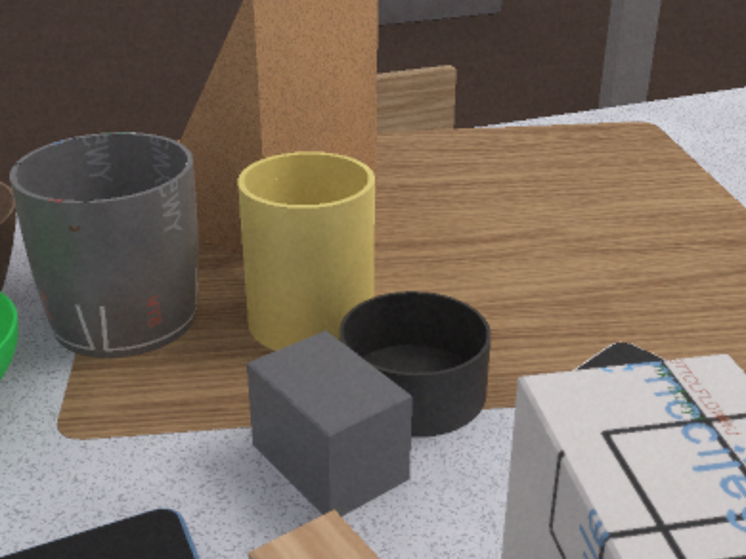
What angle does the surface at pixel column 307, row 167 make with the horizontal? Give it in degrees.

about 90°

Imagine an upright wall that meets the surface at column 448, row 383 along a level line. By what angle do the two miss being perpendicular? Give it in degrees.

about 90°

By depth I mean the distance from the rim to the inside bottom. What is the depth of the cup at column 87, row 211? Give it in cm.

about 8.8 cm

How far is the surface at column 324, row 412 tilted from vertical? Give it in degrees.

about 89°

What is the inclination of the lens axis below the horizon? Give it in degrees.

about 30°

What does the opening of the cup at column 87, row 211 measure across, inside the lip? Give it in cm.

about 8.3 cm

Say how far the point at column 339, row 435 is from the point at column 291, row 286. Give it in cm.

about 11.8 cm

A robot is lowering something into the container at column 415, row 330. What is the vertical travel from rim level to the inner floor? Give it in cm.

about 3.1 cm

